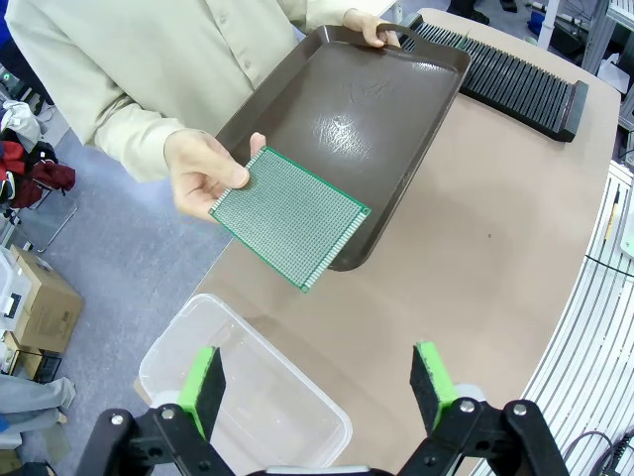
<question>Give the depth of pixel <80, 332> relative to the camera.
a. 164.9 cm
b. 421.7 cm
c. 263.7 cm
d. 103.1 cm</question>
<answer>a. 164.9 cm</answer>
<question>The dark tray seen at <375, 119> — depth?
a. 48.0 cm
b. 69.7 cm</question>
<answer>a. 48.0 cm</answer>
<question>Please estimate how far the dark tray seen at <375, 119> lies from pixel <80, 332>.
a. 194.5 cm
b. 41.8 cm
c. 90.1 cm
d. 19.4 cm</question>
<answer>a. 194.5 cm</answer>
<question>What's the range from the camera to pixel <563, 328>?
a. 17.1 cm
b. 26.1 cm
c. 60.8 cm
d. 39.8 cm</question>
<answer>c. 60.8 cm</answer>
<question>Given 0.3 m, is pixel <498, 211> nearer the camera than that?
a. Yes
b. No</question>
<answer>b. No</answer>
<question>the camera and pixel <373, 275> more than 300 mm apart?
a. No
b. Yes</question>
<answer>b. Yes</answer>
